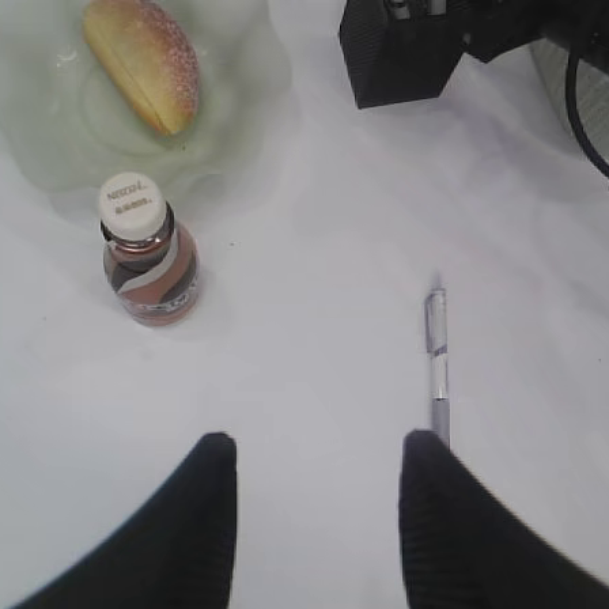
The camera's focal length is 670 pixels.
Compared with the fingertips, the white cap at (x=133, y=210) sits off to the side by 4 in to the left.
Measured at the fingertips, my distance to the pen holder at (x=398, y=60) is 17 in.
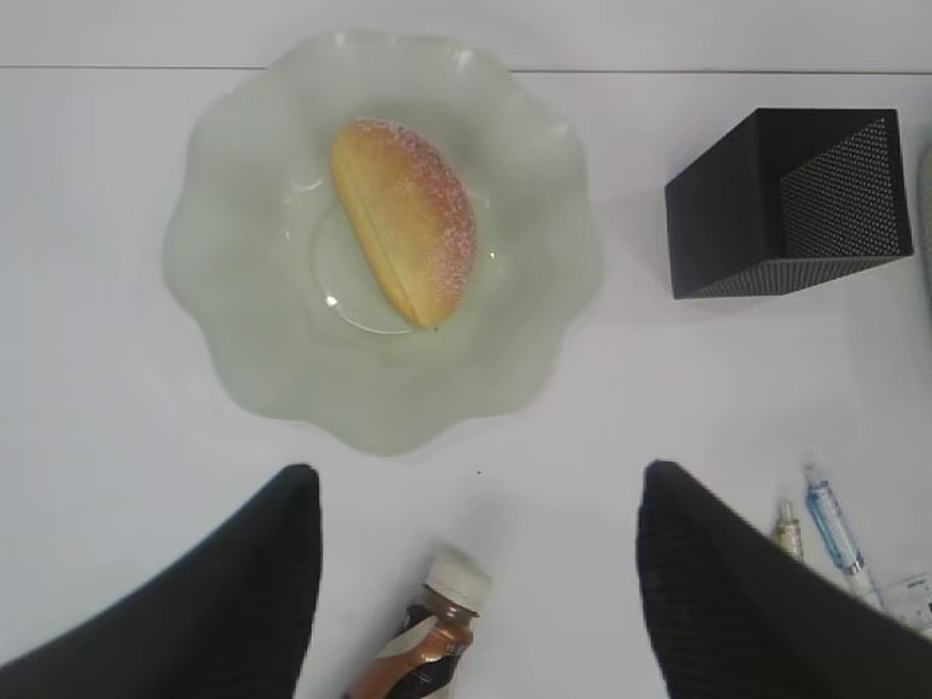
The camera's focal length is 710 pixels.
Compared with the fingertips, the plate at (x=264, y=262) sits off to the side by 5 in to the left.
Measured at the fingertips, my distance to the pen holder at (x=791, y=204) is 15 in.
